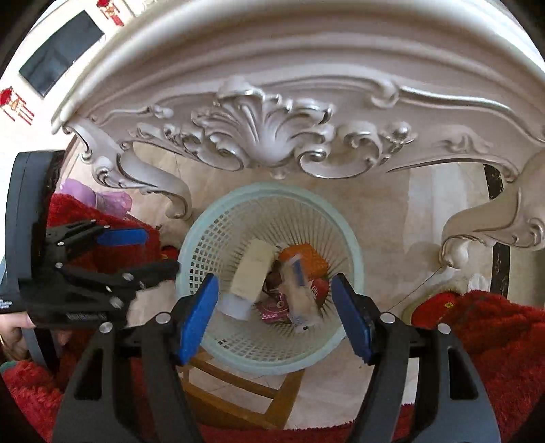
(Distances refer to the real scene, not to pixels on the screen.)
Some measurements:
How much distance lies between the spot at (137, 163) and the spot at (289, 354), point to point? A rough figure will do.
Approx. 435 mm.
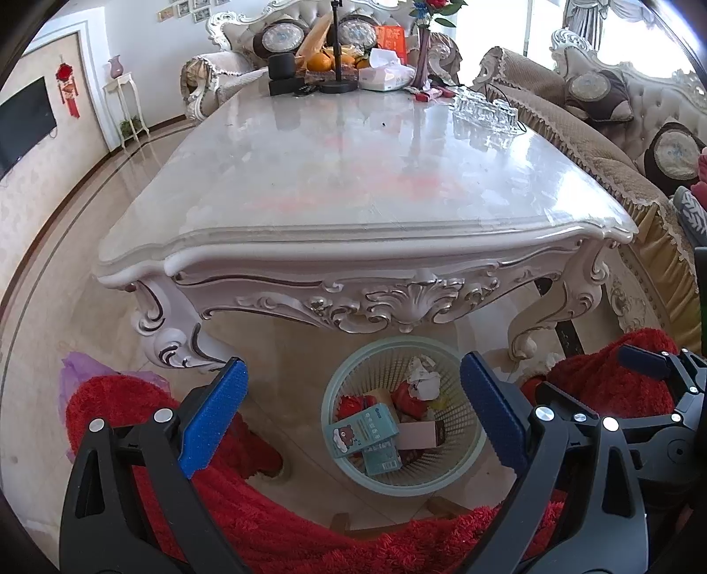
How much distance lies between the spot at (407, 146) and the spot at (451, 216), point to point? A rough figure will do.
Approx. 150 mm.
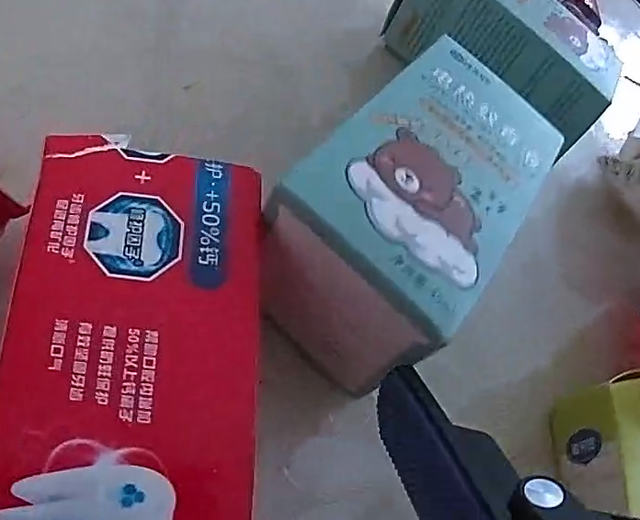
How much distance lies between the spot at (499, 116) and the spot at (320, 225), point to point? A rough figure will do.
Approx. 65 mm.
